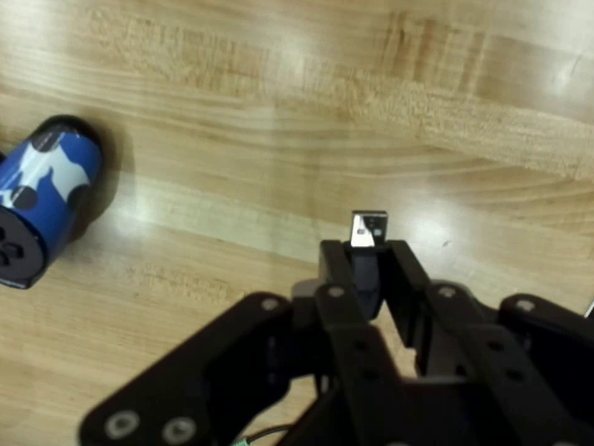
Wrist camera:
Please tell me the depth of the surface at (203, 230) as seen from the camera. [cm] It's 25.4 centimeters away.
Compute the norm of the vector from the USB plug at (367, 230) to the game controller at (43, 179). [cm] Straight line: 15.3 centimeters.
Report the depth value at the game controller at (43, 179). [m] The camera is 0.210 meters from the game controller at (43, 179).
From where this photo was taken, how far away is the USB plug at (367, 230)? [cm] Looks like 16.7 centimeters.
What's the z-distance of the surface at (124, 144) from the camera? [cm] 23.6 centimeters.
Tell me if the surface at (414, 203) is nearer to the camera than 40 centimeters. yes
